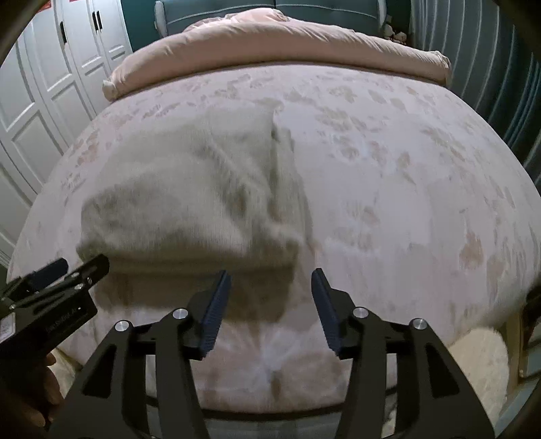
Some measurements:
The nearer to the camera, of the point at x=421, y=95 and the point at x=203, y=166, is the point at x=203, y=166.
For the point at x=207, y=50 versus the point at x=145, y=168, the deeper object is the point at x=207, y=50.
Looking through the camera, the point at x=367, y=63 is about 61 centimeters away.
